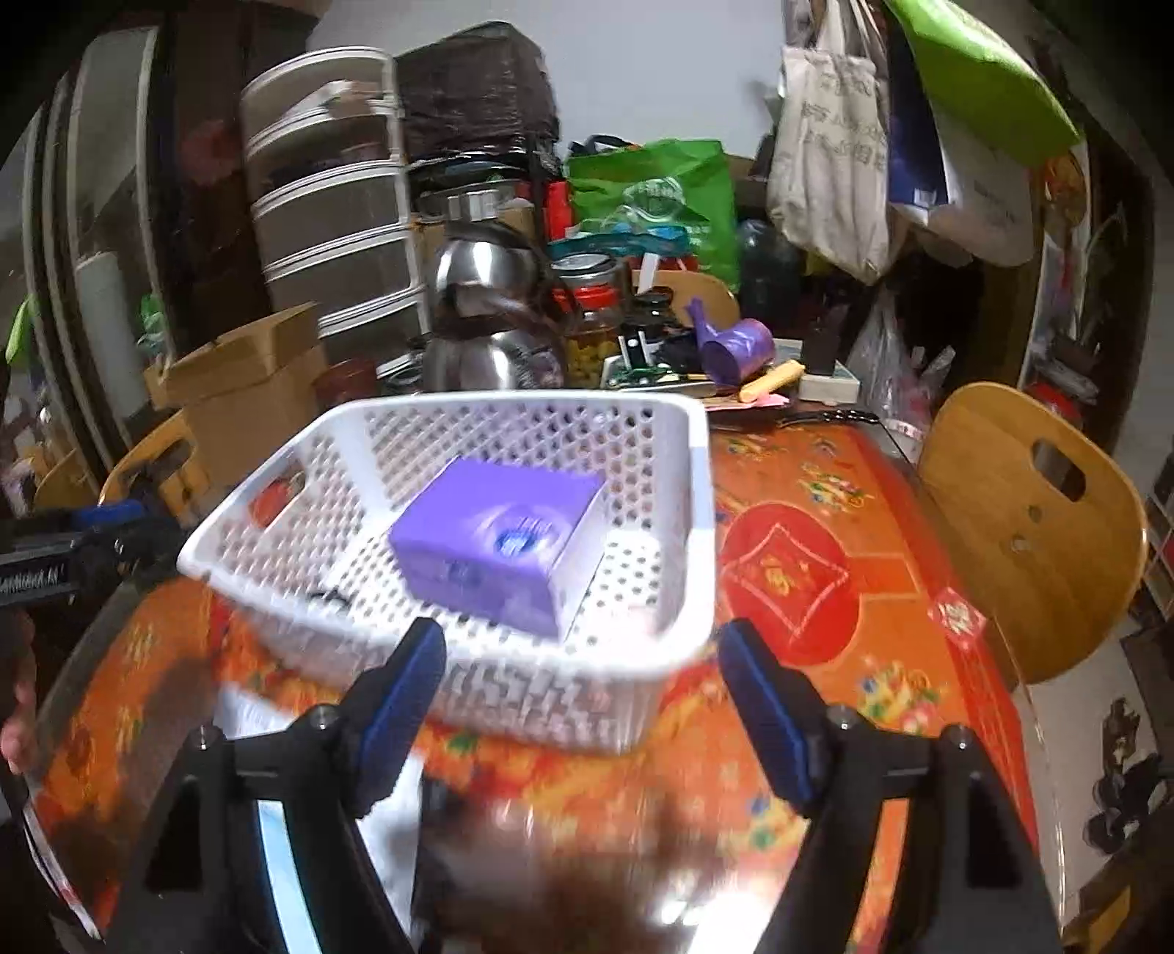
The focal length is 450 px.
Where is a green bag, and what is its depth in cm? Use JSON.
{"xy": [670, 180], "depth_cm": 76.0}
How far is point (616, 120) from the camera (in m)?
0.907
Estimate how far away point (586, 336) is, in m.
0.506
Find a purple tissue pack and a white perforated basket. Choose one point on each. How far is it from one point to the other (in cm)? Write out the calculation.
Purple tissue pack: pixel (503, 544), depth ≈ 24.9 cm
White perforated basket: pixel (315, 577), depth ≈ 30.7 cm
Offset in the image plane ≈ 17.1 cm
Depth offset = 30.7 − 24.9 = 5.8 cm
Total distance = √(offset in the image plane² + depth offset²) = √(17.1² + 5.8²) = 18.1 cm
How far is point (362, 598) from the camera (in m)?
0.312
